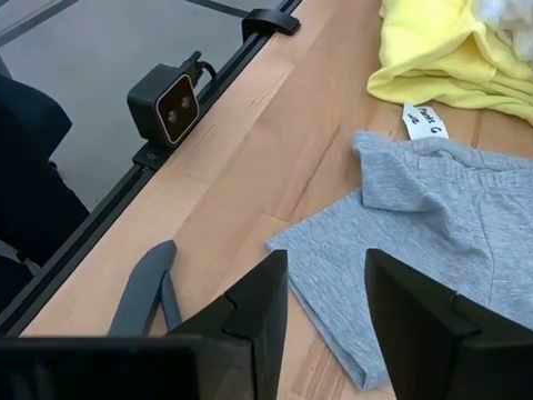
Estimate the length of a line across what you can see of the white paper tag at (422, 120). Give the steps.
Actual size ≈ 3.4 cm
Edge pixels: (404, 121), (441, 120)
Apparent size = sqrt((441 - 404)^2 + (121 - 120)^2) = 37 px
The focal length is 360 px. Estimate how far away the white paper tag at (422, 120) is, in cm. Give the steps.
Depth = focal length * actual size / apparent size = 360 * 3.4 / 37 = 33.1 cm
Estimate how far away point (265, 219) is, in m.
0.266
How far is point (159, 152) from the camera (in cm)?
29.3
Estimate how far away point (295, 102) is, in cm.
33.9
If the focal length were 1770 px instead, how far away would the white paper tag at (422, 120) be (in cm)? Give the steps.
Depth = focal length * actual size / apparent size = 1770 * 3.4 / 37 = 162.6 cm
